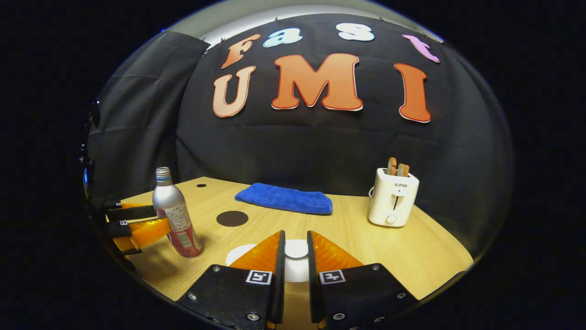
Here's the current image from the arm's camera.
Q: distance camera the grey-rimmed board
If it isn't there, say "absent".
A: absent
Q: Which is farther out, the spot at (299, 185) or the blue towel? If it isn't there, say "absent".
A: The spot at (299, 185)
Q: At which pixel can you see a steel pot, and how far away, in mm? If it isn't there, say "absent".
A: absent
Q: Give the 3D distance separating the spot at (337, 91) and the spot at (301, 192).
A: 476 mm
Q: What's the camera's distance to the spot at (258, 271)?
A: 70 mm
